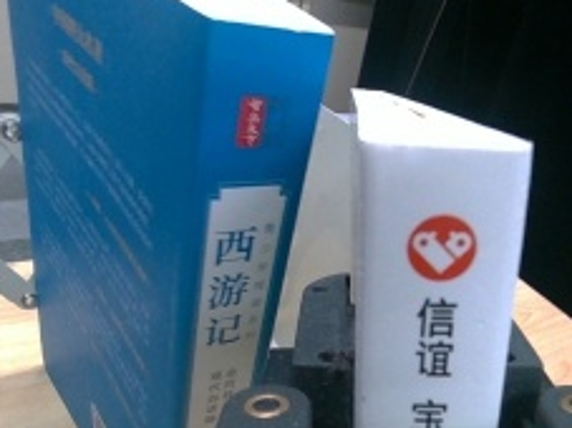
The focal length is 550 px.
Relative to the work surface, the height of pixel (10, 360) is 0.00 metres.
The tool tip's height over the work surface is 0.19 metres.
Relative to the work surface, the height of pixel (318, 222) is 0.11 metres.
